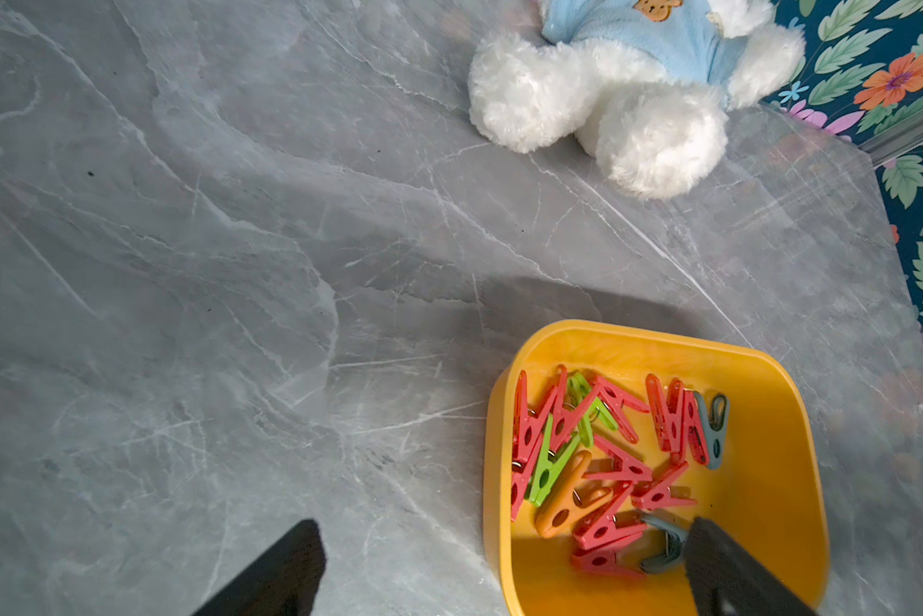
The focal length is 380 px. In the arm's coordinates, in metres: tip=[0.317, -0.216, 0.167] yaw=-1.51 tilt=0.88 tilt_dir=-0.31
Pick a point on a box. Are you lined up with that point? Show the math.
Box: at (634, 334)
Spot straight below the gripper: (410, 494)
Error right in the picture ≈ 0.120 m
Error up in the picture ≈ 0.089 m
Picture right, in the arm's axes = (cos(yaw), sin(yaw)) = (cos(-1.51), sin(-1.51)) = (0.061, -0.998)
Picture up, in the arm's axes = (-sin(yaw), cos(yaw)) = (0.998, 0.061)
Move = error right × picture right + error up × picture up = 0.120 × (0.061, -0.998) + 0.089 × (0.998, 0.061) = (0.096, -0.114) m
Goal = tip + move = (0.317, -0.216) + (0.096, -0.114) = (0.413, -0.330) m
Distance to move = √(0.096² + (-0.114)²) = 0.149 m
Lined up (within 0.02 m)? 0.149 ≥ 0.02, so no
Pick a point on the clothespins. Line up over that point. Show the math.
Clothespins: at (630, 471)
Spot straight below the gripper: (410, 494)
Error right in the picture ≈ 0.154 m
Error up in the picture ≈ 0.011 m
Picture right, in the arm's axes = (cos(yaw), sin(yaw)) = (cos(-1.51), sin(-1.51)) = (0.061, -0.998)
Picture up, in the arm's axes = (-sin(yaw), cos(yaw)) = (0.998, 0.061)
Move = error right × picture right + error up × picture up = 0.154 × (0.061, -0.998) + 0.011 × (0.998, 0.061) = (0.020, -0.153) m
Goal = tip + move = (0.317, -0.216) + (0.020, -0.153) = (0.337, -0.369) m
Distance to move = √(0.020² + (-0.153)²) = 0.154 m
Lined up before moving (within 0.02 m)? 0.154 ≥ 0.02, so no
